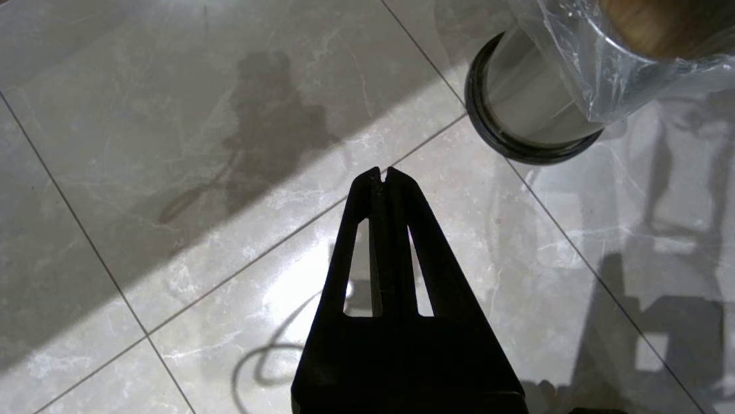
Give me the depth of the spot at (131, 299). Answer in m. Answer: 0.631 metres.
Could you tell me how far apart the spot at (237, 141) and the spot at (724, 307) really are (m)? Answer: 0.791 metres.
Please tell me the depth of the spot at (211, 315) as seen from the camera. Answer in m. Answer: 0.634 metres.
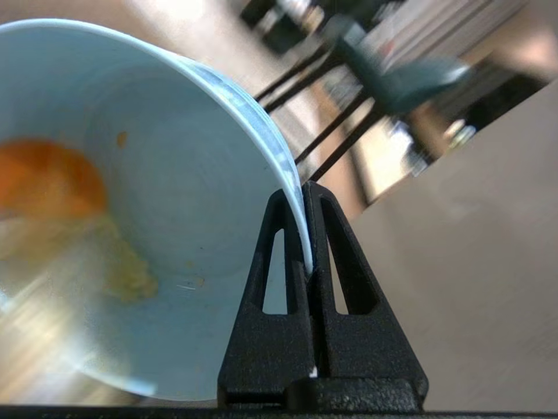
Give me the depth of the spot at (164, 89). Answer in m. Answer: 0.131 metres.
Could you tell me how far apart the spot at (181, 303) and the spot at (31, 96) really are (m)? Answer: 0.104 metres.
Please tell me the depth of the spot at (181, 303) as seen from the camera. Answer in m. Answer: 0.174 metres.
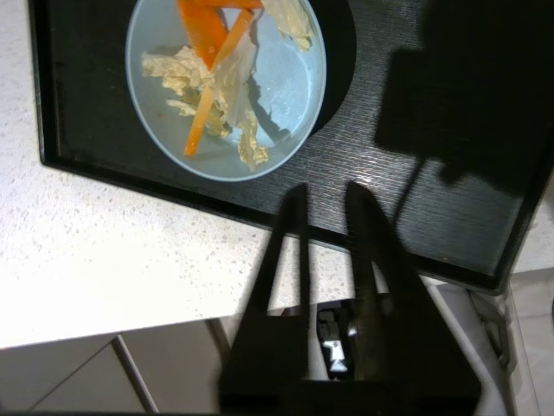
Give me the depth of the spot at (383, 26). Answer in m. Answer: 0.215 metres.
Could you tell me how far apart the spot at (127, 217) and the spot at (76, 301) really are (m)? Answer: 0.112 metres.
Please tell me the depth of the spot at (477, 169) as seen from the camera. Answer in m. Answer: 0.220 metres.
